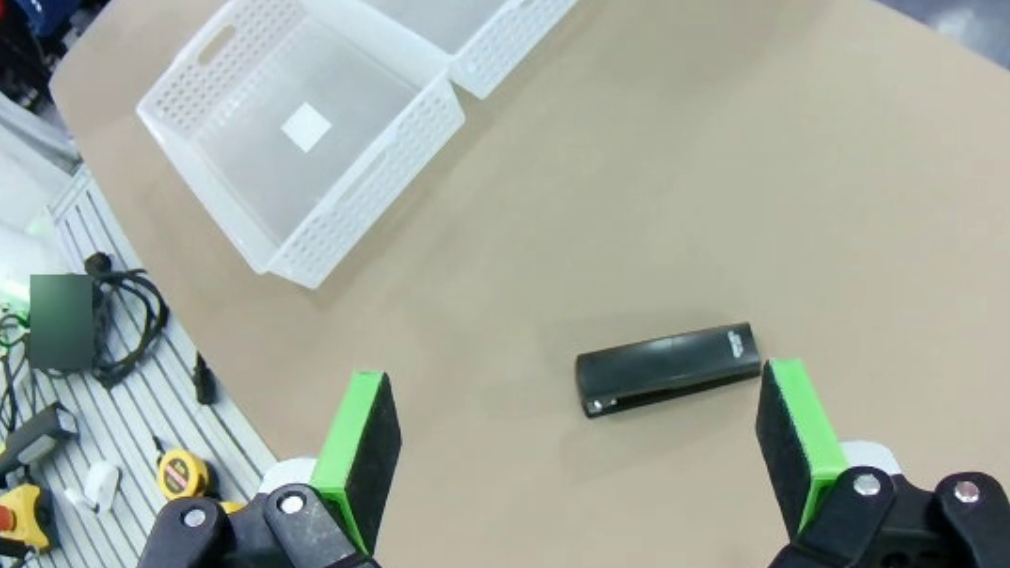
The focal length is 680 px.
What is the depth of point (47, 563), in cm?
60.2
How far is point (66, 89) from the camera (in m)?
0.778
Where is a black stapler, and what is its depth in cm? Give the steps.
Position in the image: (672, 369)
Opposite edges: (578, 387), (757, 351)
Span in pixels = √((757 − 578)² + (387 − 351)²) = 183 px
Physical span ≈ 11.2 cm
Distance from the camera = focal length × physical span ÷ span in pixels = 680 × 11.2 ÷ 183 = 41.6 cm
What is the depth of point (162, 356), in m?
0.704
